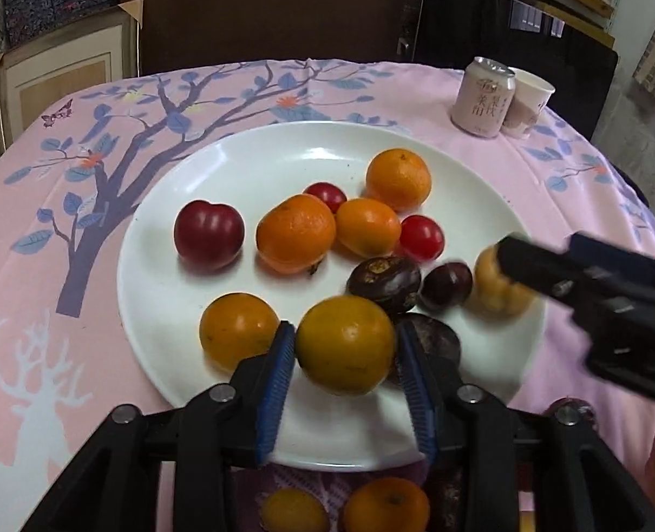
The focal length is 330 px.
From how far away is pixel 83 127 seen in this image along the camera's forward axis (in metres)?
0.30

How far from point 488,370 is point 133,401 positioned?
0.614 ft

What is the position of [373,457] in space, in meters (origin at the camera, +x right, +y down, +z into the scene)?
(0.017, 0.074, 0.112)

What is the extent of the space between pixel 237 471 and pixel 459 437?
115 millimetres

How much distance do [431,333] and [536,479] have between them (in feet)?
0.32

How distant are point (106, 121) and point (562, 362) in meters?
0.50

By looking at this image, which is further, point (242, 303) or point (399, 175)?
point (399, 175)

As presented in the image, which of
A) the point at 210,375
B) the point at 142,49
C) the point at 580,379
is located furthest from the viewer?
the point at 142,49

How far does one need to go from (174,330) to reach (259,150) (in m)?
0.16

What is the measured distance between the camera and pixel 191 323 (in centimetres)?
17.0

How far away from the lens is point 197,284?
7.35 inches

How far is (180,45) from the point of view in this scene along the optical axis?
0.78m

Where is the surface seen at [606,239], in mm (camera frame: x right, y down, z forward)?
(288, -24, 255)

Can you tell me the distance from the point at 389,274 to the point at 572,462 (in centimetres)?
12.7

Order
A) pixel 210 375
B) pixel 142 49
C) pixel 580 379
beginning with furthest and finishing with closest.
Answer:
pixel 142 49 → pixel 580 379 → pixel 210 375

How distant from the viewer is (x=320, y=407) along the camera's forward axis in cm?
15.0

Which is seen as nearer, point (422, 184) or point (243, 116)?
point (422, 184)

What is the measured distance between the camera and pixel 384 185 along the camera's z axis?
217mm

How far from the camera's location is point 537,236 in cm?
25.2

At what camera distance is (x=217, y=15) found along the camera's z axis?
0.74 m

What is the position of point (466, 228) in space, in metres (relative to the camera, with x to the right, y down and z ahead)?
(0.102, -0.027, 0.229)

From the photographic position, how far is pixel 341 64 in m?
0.44

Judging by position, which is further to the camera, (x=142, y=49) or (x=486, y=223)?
(x=142, y=49)
